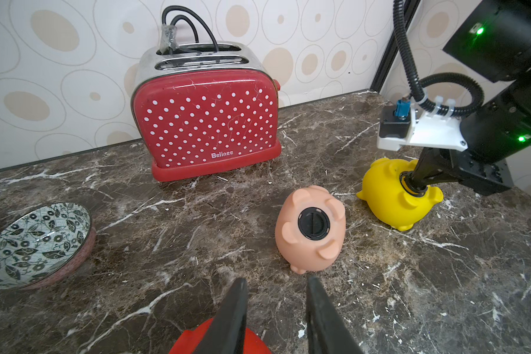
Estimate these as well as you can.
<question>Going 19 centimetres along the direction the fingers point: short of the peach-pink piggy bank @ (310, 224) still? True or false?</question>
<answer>False.</answer>
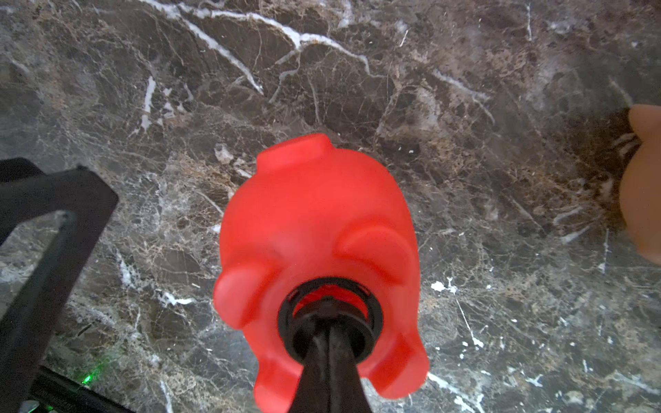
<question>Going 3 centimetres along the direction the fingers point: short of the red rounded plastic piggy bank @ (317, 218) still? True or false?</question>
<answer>False.</answer>
